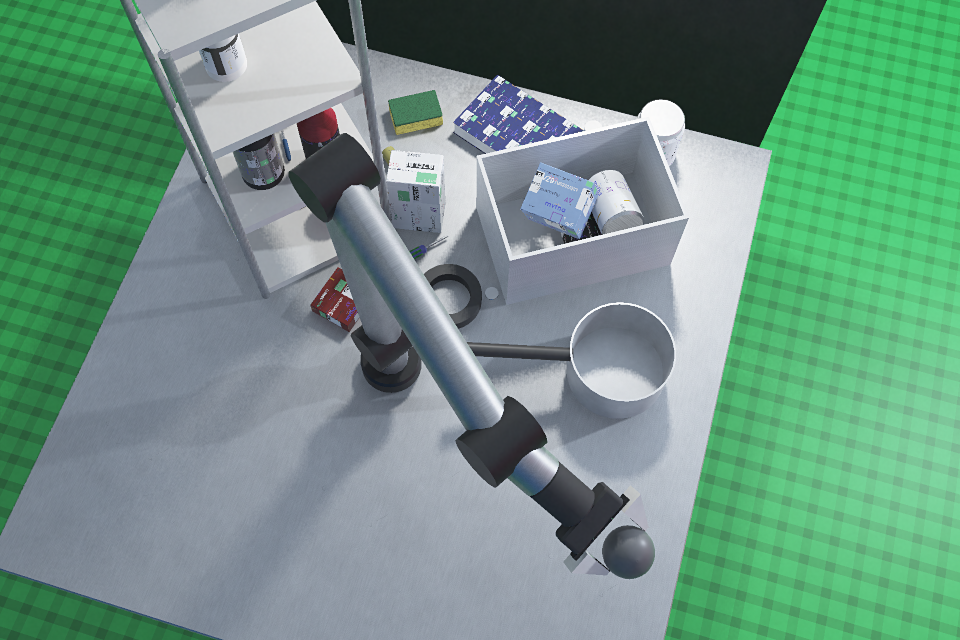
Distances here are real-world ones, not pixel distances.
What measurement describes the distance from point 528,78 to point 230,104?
99.0cm

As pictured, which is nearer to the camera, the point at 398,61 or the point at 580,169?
the point at 580,169

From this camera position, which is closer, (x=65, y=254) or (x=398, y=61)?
(x=398, y=61)

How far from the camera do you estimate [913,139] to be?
2684mm

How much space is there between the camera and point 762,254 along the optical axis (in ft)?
8.365

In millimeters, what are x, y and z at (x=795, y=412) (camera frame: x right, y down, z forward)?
(716, 210, 2391)

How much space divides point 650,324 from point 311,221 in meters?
0.618

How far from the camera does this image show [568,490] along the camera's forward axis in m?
1.280

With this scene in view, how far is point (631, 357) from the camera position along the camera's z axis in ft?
5.829

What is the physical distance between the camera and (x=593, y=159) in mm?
1839

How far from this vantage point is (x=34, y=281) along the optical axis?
2504 millimetres

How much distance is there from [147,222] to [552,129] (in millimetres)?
1150

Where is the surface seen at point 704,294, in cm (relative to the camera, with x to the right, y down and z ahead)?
(39.0, -4.4, 182.9)

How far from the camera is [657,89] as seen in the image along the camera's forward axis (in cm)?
220.0

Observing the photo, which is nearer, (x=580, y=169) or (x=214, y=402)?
(x=214, y=402)

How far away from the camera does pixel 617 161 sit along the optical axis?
6.131 ft

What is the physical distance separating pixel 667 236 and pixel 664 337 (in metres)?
0.167
